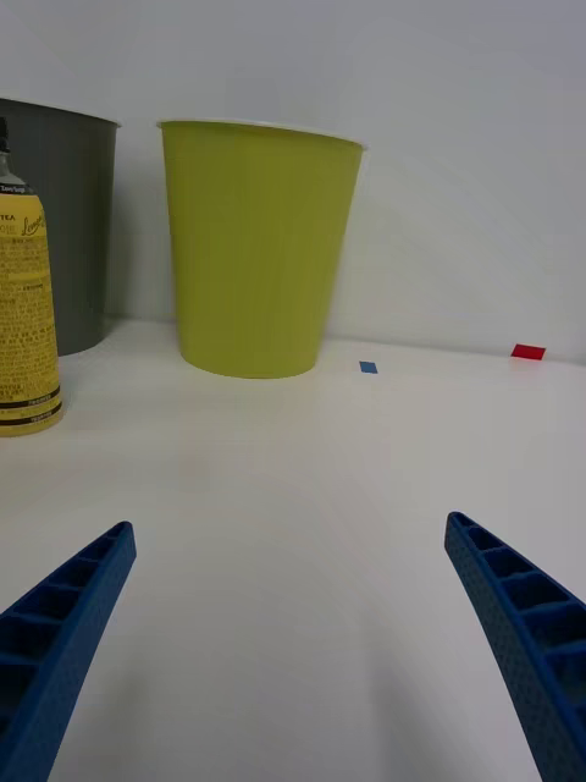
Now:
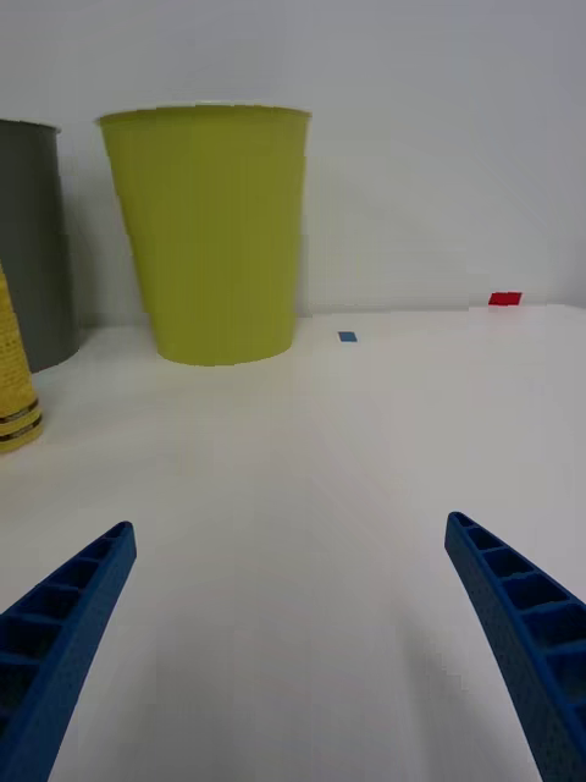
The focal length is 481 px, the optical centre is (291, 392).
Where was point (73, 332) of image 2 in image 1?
[102, 323]
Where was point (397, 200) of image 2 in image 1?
[437, 240]
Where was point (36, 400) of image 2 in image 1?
[58, 387]
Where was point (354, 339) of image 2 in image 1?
[375, 370]
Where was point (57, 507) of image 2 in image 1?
[66, 499]
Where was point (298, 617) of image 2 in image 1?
[290, 651]
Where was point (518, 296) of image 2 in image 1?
[541, 351]
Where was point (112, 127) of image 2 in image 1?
[171, 131]
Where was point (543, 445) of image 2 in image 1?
[553, 509]
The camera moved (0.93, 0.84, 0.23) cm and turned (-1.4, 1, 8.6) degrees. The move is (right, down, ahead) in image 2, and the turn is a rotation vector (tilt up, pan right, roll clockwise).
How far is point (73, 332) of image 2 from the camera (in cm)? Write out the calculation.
In image 1: (102, 323)
Lens distortion: small
Corrected for the turn = (102, 323) rotated by (1.4, -1, -8.6) degrees = (82, 340)
Disparity in x = 82 − 73 = 9 px, too small to triangulate
Estimated depth ≈ 53.8 cm
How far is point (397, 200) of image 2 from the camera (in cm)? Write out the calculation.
In image 1: (437, 240)
Lens distortion: small
Corrected for the turn = (437, 240) rotated by (1.4, -1, -8.6) degrees = (404, 208)
Disparity in y = 208 − 200 = 8 px, too small to triangulate
Estimated depth ≈ 59.8 cm
